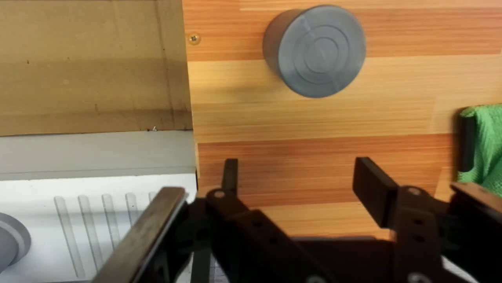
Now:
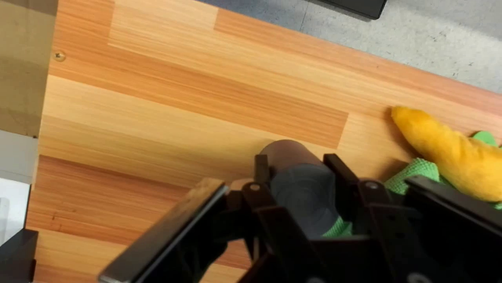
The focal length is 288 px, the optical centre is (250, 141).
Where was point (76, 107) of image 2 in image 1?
[222, 88]
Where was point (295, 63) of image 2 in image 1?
out of view
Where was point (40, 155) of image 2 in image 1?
[199, 144]
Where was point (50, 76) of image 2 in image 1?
[190, 63]
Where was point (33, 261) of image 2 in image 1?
hidden
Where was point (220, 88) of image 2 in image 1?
[366, 22]
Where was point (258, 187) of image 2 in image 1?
on the gripper
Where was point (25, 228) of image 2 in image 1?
hidden
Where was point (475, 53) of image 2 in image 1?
out of view
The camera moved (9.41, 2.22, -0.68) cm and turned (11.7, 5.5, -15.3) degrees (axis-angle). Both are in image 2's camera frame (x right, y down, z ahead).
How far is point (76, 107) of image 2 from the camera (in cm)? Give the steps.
Same point in image 1: (222, 88)
Lens distortion: small
Corrected for the turn = (222, 88) rotated by (-11.7, -5.5, 15.3) degrees = (202, 137)
Parallax in x = 202 − 76 = 126 px
Pixels from centre = 202 − 250 = -48 px
Depth = (focal length × move right − pixels from centre × move ahead) ÷ parallax = (288 × 9.41 − (-48) × (-0.68)) ÷ 126 = (2710.08 − 32.64) ÷ 126 = 2677.44 ÷ 126 = 21.2 cm
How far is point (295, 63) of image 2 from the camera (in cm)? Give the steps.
Same point in image 1: out of view, so can't triangulate
Depth ≈ 21.8 cm
